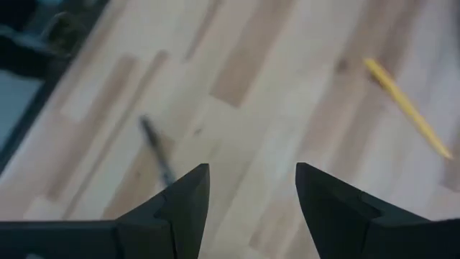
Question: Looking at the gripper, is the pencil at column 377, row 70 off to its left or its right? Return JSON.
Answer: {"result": "right"}

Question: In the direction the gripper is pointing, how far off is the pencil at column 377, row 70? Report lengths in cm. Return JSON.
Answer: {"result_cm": 22.5}

